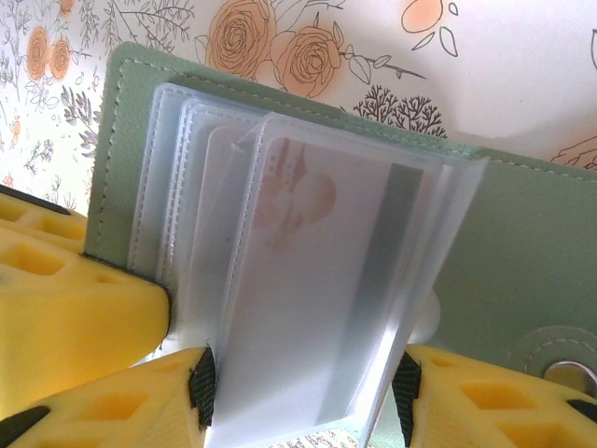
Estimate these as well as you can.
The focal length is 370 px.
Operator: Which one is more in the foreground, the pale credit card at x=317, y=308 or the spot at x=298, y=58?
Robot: In the comparison between the pale credit card at x=317, y=308 and the spot at x=298, y=58, the closer to the camera is the pale credit card at x=317, y=308.
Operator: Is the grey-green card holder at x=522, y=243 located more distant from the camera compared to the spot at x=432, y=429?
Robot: Yes.
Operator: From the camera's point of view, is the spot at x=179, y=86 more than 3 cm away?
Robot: Yes.
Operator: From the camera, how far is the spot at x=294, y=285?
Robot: Measured from the camera, the spot at x=294, y=285 is 8.3 cm away.
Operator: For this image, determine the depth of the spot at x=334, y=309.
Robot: The distance between the lens and the spot at x=334, y=309 is 8.9 cm.
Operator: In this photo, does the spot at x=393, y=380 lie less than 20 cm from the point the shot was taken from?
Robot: Yes.
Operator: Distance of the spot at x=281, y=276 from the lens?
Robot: The spot at x=281, y=276 appears at a camera distance of 8.2 cm.
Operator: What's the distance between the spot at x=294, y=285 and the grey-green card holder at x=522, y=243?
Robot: A string stretched from the spot at x=294, y=285 to the grey-green card holder at x=522, y=243 would measure 5.9 cm.
